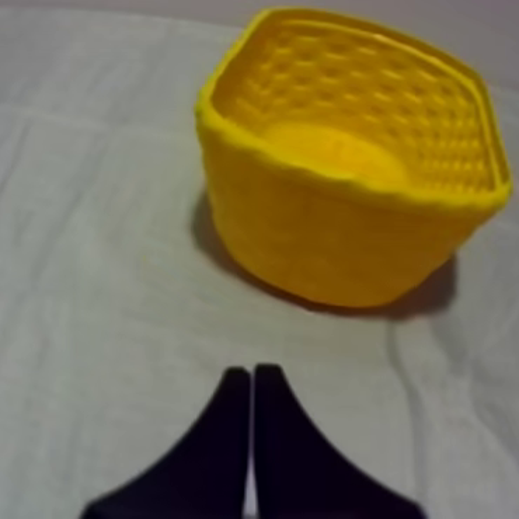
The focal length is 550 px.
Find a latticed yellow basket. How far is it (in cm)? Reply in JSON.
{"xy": [338, 152], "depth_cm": 44.9}
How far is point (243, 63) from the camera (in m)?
0.348
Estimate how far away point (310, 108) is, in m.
0.452
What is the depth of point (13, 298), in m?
0.299
